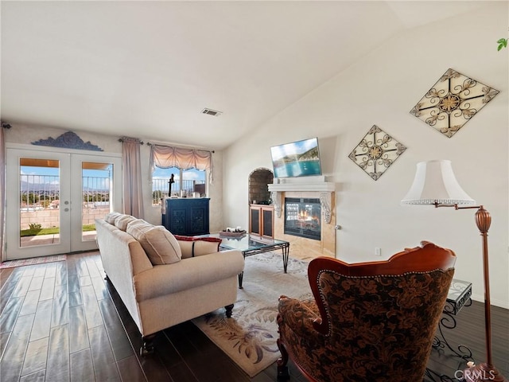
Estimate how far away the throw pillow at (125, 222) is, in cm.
254.4
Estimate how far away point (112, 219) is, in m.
3.06
